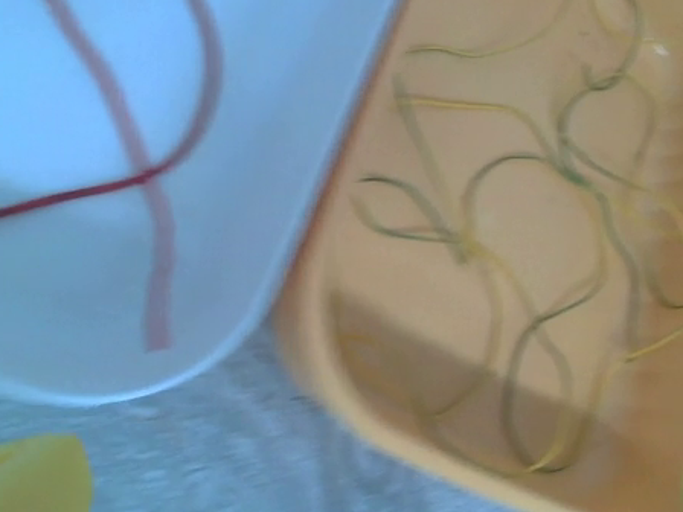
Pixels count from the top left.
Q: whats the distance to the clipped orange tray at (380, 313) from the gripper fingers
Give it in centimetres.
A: 18.5 cm.
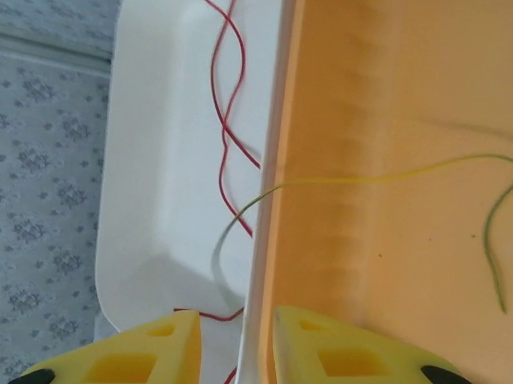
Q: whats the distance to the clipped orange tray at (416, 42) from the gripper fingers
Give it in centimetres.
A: 22.1 cm.
